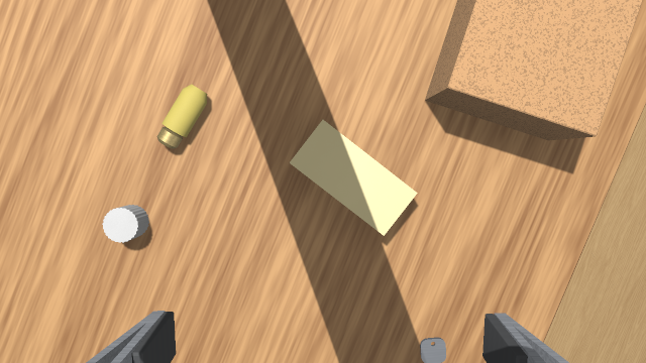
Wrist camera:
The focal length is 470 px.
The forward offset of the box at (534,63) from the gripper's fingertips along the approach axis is 24cm.
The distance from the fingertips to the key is 33cm.
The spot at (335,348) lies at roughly 41cm from the camera.
